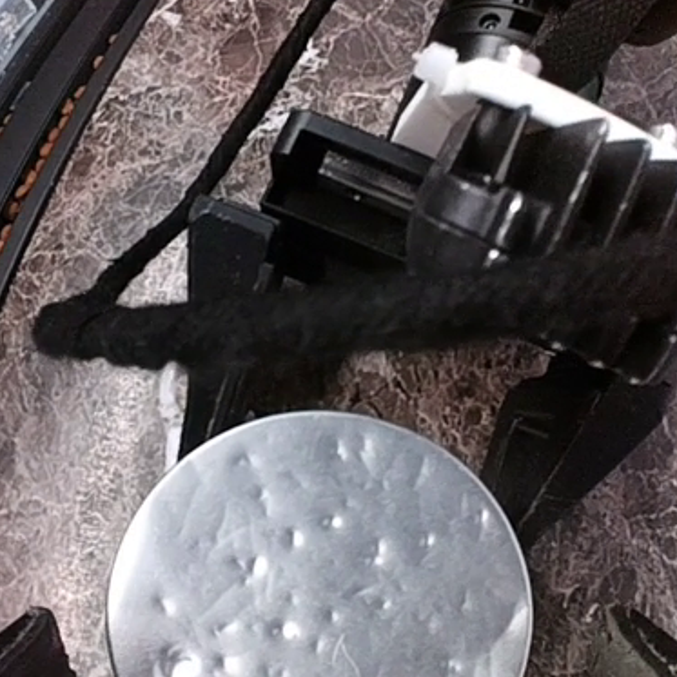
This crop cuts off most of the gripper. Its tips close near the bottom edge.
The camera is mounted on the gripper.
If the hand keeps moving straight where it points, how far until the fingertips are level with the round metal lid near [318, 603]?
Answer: Approx. 14 mm
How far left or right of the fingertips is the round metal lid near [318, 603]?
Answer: 2 mm left
